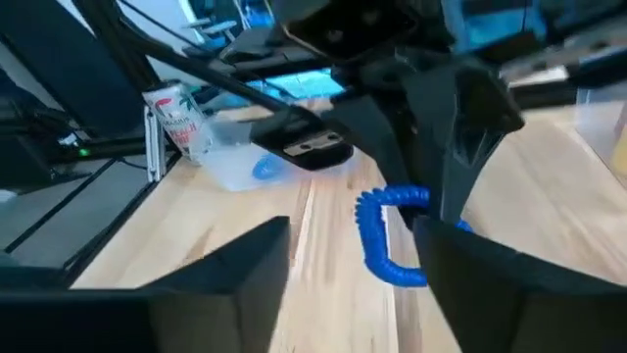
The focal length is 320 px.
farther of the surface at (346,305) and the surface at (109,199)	the surface at (109,199)
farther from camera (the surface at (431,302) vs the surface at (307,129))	the surface at (431,302)
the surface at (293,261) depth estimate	34.4cm
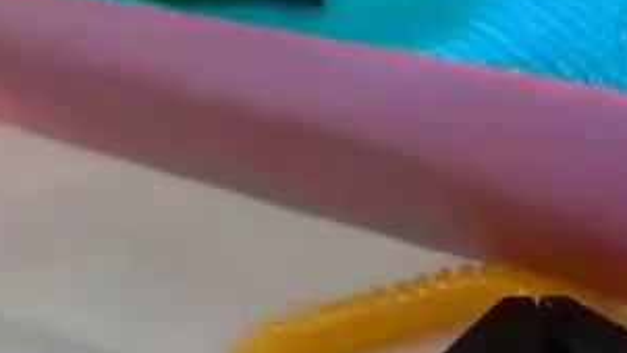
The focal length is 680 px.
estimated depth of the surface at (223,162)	13.4cm
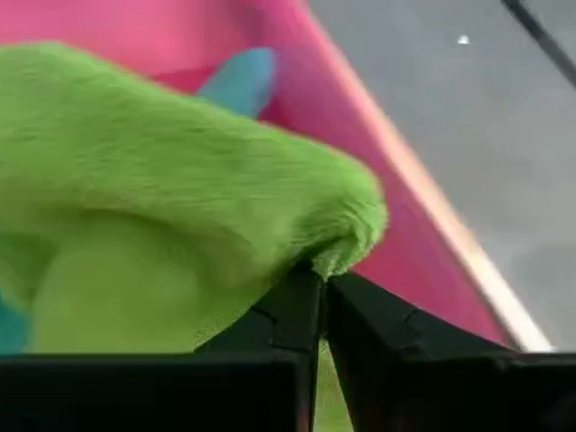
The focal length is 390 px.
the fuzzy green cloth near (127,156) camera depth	9.3cm
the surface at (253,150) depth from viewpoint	9.5cm
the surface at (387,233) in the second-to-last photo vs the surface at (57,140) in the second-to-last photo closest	the surface at (387,233) in the second-to-last photo
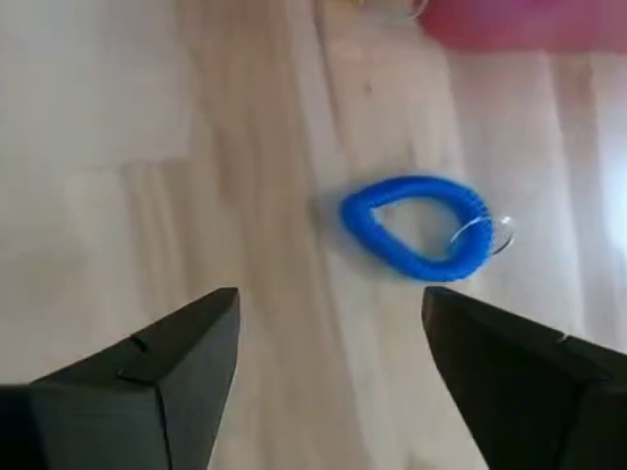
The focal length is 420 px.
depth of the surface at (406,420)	17.5cm
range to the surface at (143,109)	13.4cm
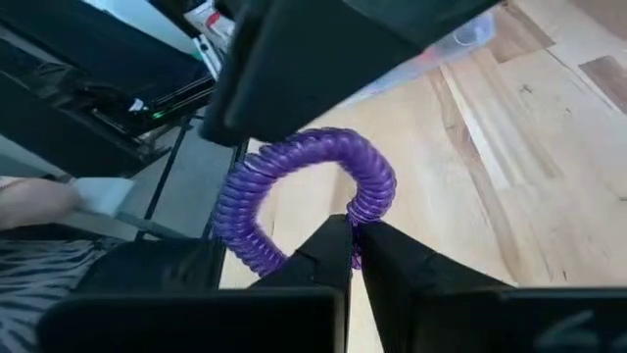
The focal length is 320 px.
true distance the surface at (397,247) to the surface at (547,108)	21.4cm
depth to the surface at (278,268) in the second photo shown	12.4cm
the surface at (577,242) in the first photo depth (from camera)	29.6cm
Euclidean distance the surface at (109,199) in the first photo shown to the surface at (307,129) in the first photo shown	45.7cm
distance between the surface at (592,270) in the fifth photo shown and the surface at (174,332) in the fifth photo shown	20.6cm
